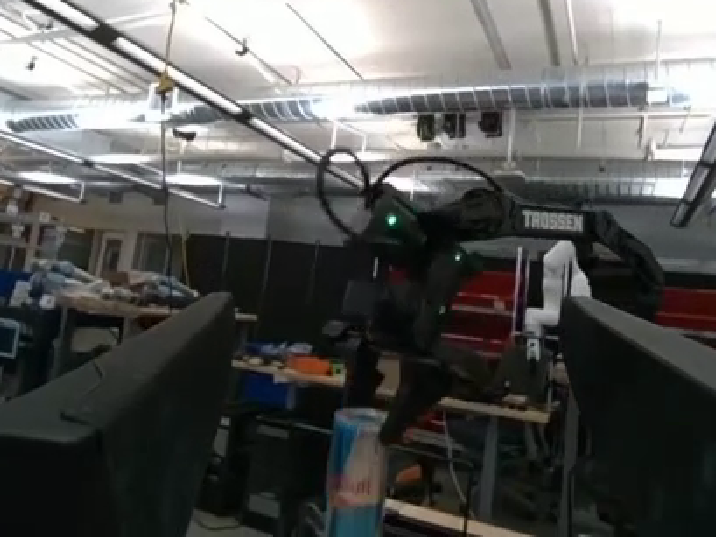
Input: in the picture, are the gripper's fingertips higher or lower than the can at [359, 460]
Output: The gripper's fingertips are higher in the picture.
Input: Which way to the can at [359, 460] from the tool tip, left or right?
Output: In this image, the can at [359, 460] sits on the gripper's left.
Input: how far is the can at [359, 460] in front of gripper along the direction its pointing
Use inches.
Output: For the fingertips to be even with the can at [359, 460], the arm must advance 12.0 inches.
